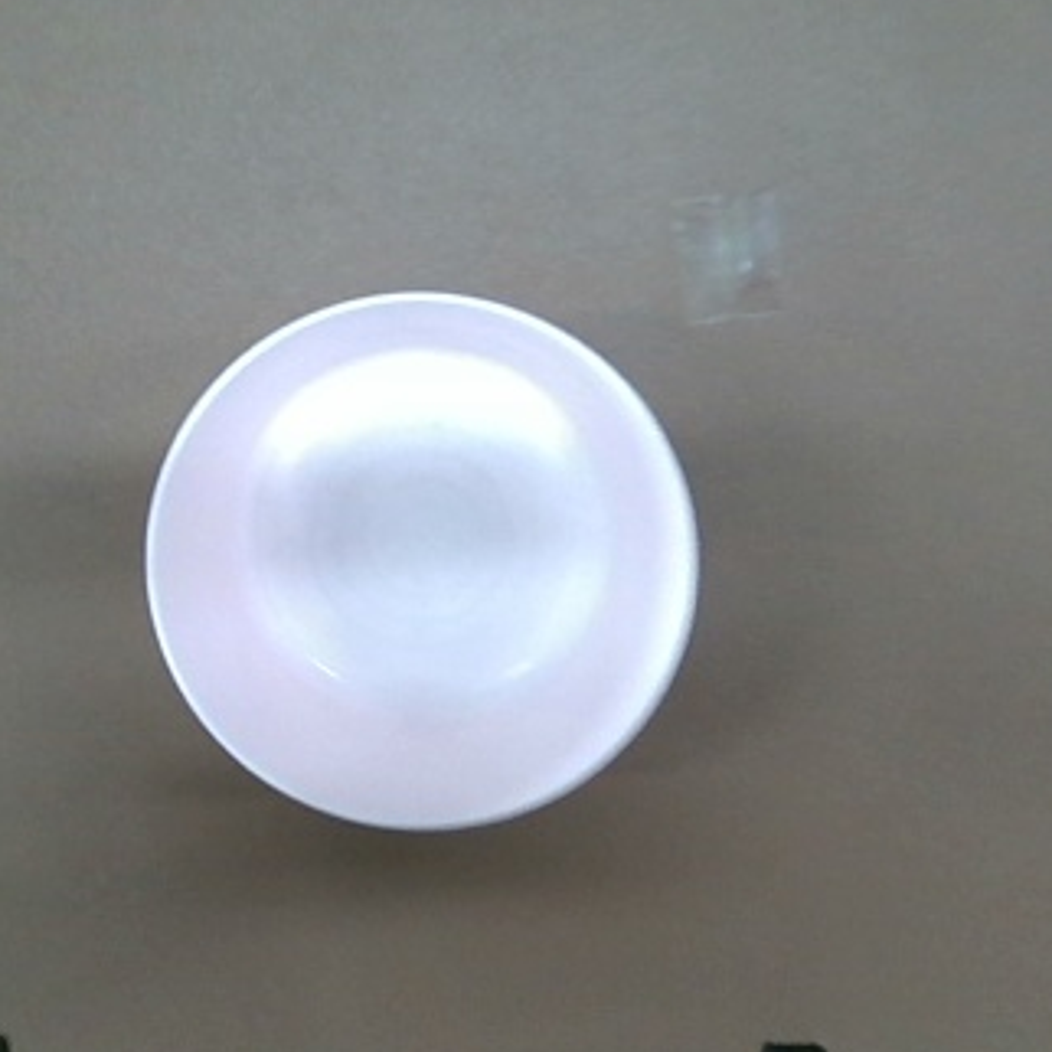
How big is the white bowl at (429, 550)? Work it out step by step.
Actual span ~ 13.1 cm
Edges: (148, 561), (694, 561)
Span in pixels = 694 - 148 = 546 px
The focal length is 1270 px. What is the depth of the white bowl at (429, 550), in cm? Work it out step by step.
Distance from the camera = focal length * actual span / span in pixels = 1270 * 13.1 / 546 = 30.5 cm
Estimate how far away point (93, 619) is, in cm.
32.7
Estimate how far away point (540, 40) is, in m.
0.298
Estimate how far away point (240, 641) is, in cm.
32.0
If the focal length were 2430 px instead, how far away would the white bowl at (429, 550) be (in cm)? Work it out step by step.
Distance from the camera = focal length * actual span / span in pixels = 2430 * 13.1 / 546 = 58.3 cm
